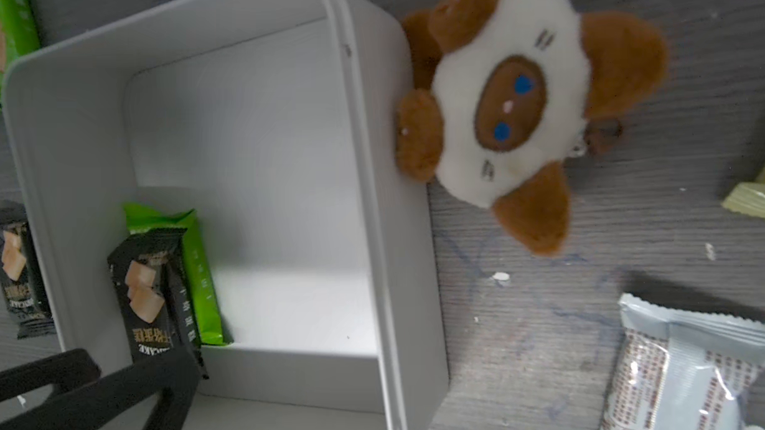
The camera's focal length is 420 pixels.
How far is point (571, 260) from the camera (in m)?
0.179
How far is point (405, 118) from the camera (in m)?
0.155
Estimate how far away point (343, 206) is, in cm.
20.9
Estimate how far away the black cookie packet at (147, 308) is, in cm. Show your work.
Real size ≈ 4.0 cm
Endpoints: (121, 313), (191, 302)
Size in the image = sqrt((191 - 121)^2 + (313 - 302)^2) = 71 px
Depth = focal length * real size / size in the image = 420 * 4.0 / 71 = 23.7 cm
